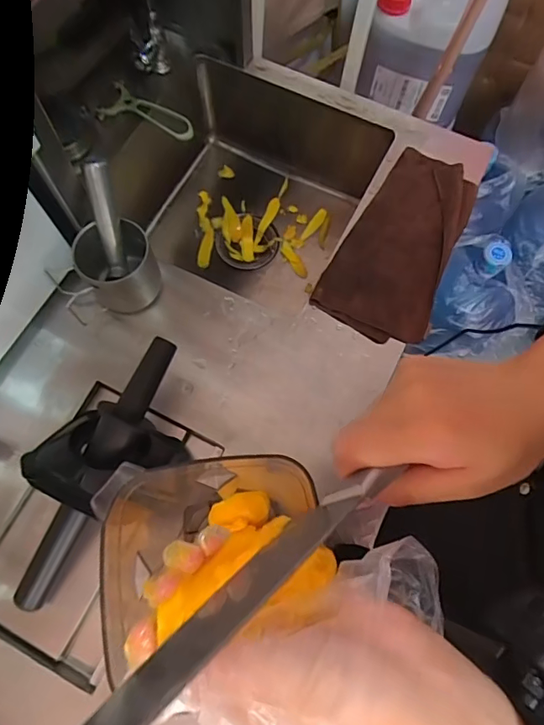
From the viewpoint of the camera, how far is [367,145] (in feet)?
2.524

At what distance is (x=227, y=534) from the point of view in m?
0.249

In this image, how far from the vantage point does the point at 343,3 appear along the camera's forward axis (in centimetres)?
122.7

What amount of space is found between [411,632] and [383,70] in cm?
122.1

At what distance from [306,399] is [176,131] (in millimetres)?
486

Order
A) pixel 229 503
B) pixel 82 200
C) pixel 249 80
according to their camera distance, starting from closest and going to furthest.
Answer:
pixel 229 503 → pixel 82 200 → pixel 249 80

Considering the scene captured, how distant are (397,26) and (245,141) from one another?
0.459 metres

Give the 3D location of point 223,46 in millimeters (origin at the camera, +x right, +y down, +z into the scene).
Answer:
(-77, -507, 767)

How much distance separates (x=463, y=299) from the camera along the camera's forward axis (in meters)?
1.056

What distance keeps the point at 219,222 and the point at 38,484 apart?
22.43 inches

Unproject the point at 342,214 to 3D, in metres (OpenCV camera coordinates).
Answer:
(0.129, -0.274, 0.883)

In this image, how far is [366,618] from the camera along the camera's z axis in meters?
0.206

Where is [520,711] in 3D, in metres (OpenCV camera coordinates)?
(0.106, 0.149, 0.204)

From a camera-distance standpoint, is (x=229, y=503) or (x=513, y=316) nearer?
(x=229, y=503)

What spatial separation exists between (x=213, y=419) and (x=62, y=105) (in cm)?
49.2

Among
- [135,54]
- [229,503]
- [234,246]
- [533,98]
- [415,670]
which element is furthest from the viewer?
[533,98]

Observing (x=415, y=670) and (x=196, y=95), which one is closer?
(x=415, y=670)

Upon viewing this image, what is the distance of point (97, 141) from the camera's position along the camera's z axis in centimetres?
72.9

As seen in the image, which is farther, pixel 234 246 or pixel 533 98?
pixel 533 98

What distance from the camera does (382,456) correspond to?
235mm

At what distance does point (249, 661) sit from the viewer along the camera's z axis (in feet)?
0.634

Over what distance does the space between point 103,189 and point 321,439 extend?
378 millimetres

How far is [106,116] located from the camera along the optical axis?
71.4 centimetres
